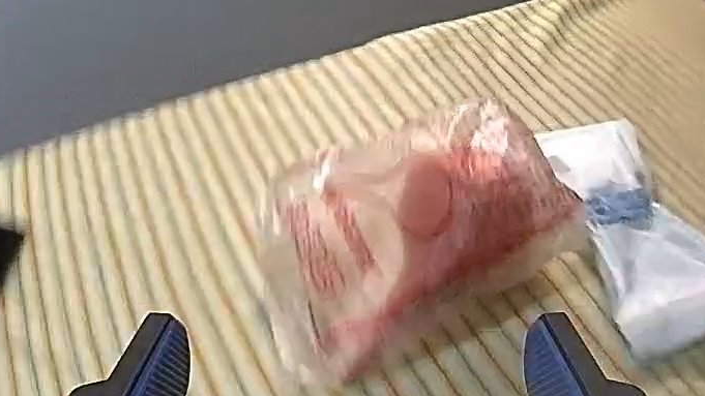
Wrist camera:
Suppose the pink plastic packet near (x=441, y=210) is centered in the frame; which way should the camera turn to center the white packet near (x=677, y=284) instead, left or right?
Right
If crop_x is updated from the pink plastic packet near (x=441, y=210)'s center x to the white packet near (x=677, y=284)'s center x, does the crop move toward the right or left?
Right
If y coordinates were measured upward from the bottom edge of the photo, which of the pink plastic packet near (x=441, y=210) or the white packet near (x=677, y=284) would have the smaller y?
The white packet
